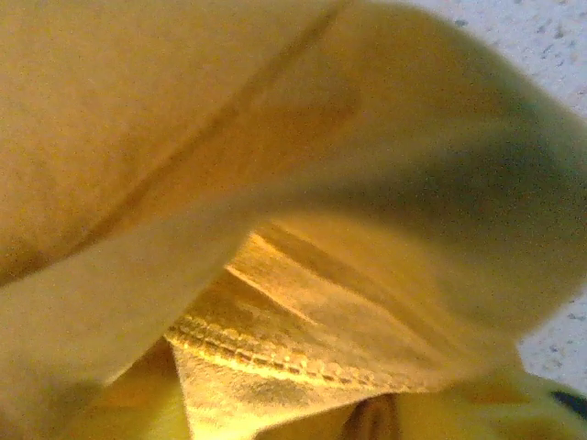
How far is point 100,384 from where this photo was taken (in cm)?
7.0

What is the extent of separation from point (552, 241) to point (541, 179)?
0.75 inches

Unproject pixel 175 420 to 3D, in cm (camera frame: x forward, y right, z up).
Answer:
(7.0, -2.3, -3.9)

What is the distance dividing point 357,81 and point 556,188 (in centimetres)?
6.9

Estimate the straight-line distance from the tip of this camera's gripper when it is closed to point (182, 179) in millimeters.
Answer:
67

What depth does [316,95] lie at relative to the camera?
11.6cm

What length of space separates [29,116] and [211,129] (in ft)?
0.214

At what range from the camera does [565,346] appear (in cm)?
11.4

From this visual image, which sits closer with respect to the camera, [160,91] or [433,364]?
[433,364]

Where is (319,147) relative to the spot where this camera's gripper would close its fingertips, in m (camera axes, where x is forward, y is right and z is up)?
(0.020, 0.006, 0.059)

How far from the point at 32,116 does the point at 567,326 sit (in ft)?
0.630

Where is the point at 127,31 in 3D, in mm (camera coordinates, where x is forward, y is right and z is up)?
(121, -57, 65)

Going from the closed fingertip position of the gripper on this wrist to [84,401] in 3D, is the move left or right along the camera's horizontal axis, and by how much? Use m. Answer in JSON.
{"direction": "left", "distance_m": 0.039}

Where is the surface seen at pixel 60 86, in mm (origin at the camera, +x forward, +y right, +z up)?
(123, -81, 48)

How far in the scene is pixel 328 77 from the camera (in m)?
0.115

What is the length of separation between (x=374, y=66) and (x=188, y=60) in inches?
2.42

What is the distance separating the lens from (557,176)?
0.107 meters

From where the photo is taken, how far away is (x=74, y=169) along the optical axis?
0.402 feet

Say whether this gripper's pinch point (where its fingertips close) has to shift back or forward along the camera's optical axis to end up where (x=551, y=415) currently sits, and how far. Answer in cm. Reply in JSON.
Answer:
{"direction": "back", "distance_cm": 3.6}

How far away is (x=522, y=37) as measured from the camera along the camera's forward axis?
0.113 m

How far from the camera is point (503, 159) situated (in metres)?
0.108

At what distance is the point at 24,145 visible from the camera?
0.408 feet

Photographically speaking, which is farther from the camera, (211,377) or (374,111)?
(374,111)

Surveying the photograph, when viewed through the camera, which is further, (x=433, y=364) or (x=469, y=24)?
(x=469, y=24)
